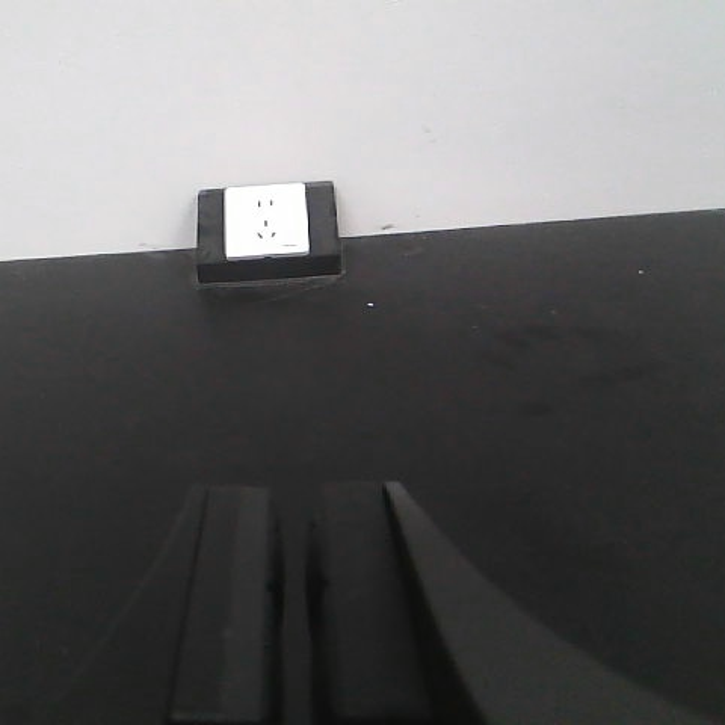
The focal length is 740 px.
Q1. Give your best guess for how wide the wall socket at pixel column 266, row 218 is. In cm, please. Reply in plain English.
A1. I'd put it at 8.4 cm.

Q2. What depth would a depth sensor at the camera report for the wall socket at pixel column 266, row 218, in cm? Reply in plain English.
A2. Looks like 76.5 cm.

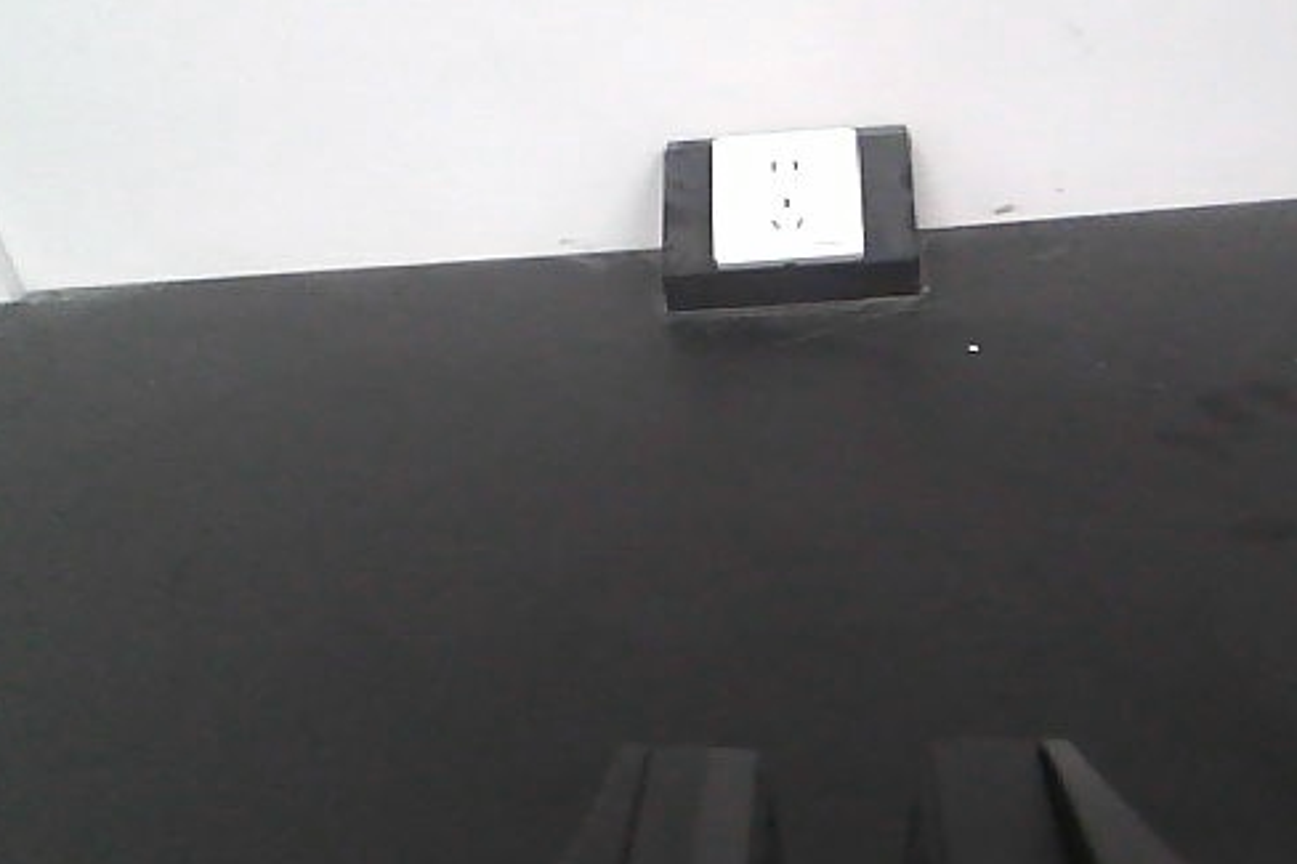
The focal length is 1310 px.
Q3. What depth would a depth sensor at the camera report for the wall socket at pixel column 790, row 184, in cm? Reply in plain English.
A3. Looks like 75.4 cm.

